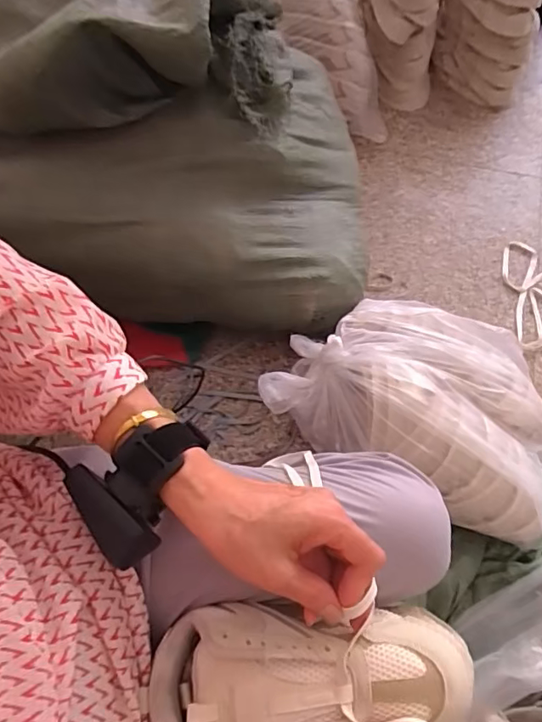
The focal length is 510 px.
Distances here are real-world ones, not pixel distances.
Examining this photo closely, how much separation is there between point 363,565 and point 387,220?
0.876m

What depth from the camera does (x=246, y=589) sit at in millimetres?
372

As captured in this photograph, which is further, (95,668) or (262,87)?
(262,87)

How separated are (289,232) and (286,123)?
0.144 metres

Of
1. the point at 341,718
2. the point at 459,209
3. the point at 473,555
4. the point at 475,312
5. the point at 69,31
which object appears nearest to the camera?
the point at 341,718

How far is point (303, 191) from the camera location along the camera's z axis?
79.6 centimetres

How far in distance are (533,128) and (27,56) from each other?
1048mm

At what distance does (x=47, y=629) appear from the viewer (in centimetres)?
31.0

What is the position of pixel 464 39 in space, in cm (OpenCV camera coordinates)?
(44.2, -70.9, 115.8)

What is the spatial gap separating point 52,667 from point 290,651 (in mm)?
141

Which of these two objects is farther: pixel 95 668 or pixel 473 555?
pixel 473 555

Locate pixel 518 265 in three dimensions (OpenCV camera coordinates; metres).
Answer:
(0.502, -0.187, 0.983)

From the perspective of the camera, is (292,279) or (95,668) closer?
(95,668)

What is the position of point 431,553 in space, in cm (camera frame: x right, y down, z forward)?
(13.2, 15.7, 38.5)

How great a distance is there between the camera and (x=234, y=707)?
31.5cm

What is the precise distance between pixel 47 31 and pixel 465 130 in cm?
91.6

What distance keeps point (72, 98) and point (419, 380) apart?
0.538 metres

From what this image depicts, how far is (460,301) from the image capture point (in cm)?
96.3

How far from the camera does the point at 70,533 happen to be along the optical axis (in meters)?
0.353

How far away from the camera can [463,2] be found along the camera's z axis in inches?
43.19

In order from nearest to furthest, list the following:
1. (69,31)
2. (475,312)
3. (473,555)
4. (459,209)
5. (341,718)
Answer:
1. (341,718)
2. (69,31)
3. (473,555)
4. (475,312)
5. (459,209)

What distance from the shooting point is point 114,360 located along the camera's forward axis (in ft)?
1.102

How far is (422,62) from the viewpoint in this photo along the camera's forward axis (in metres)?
1.119
